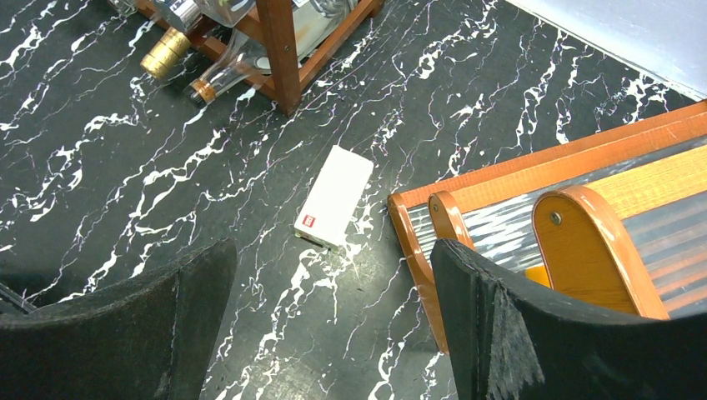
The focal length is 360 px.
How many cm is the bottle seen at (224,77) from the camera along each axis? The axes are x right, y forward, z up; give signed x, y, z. (-15.4, 42.9, 15.1)
